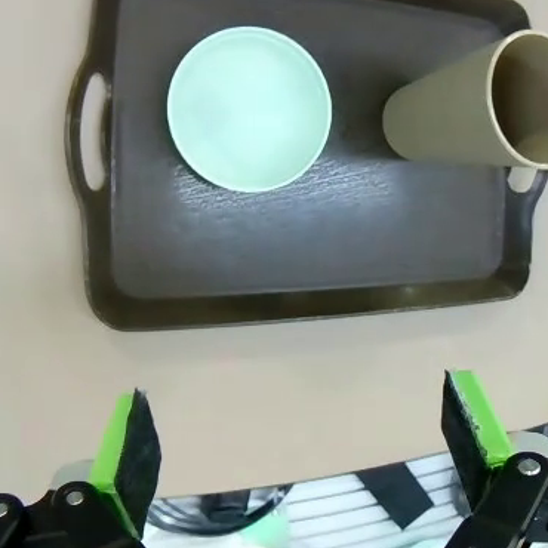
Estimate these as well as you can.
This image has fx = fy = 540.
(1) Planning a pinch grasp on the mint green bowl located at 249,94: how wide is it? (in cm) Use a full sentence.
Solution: Side to side, the width of the mint green bowl located at 249,94 is about 11.6cm.
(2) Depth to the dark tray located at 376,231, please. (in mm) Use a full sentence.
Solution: In camera coordinates, the dark tray located at 376,231 has a depth of 458mm.
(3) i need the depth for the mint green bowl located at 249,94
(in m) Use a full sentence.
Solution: The range from the camera to the mint green bowl located at 249,94 is 0.400m.
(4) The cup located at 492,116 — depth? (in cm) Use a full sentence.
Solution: The camera is separated from the cup located at 492,116 by 30.0cm.
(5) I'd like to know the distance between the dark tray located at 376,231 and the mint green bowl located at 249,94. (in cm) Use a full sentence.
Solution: Measured in 3D, the distance from the dark tray located at 376,231 to the mint green bowl located at 249,94 is 15.7cm.
